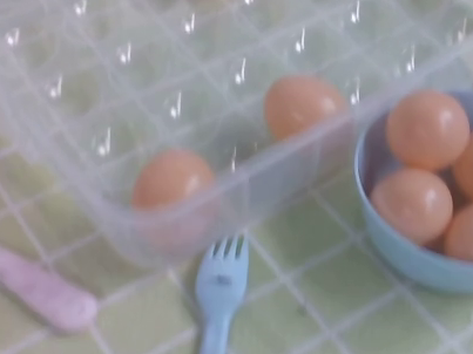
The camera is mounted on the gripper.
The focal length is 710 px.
From what you can see, is the small orange-tan egg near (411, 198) too wide to fit between fingers opened to 70mm?
a. No b. Yes
-> a. No
Does the small orange-tan egg have to shift right or left so it's in the horizontal middle of the photo?
a. right b. left
-> b. left
